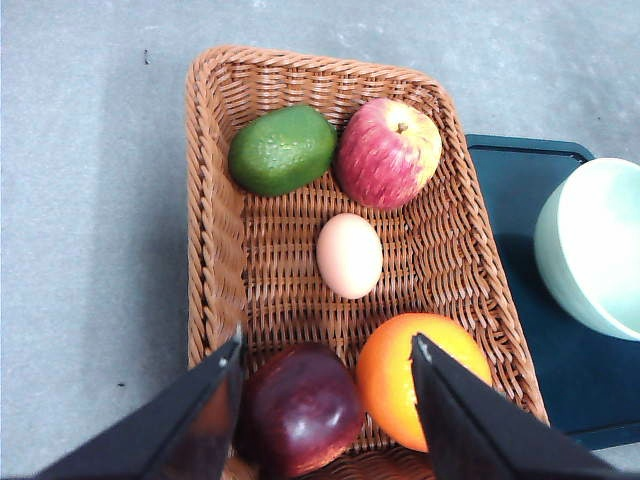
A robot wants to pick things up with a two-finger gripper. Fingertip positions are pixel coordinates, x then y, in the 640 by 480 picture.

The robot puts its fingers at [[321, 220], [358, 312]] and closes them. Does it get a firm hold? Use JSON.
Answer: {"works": true}

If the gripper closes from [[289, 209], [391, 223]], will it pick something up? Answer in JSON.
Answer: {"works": false, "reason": "slips"}

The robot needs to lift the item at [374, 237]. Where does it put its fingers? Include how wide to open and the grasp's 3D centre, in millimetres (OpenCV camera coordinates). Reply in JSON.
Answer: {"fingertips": [[310, 221], [379, 303]], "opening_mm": 76, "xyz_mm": [8, 16, 319]}

